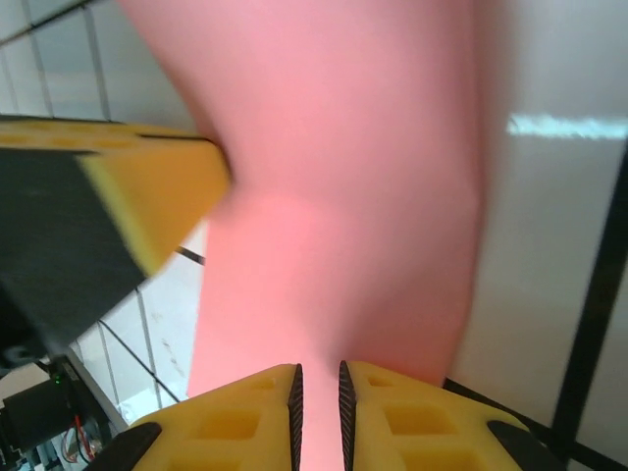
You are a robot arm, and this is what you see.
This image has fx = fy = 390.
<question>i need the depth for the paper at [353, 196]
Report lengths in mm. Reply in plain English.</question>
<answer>Close to 90 mm.</answer>
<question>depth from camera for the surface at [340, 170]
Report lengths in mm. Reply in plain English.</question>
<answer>Approximately 90 mm.</answer>
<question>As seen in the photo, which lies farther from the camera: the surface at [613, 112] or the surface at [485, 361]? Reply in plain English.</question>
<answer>the surface at [485, 361]</answer>
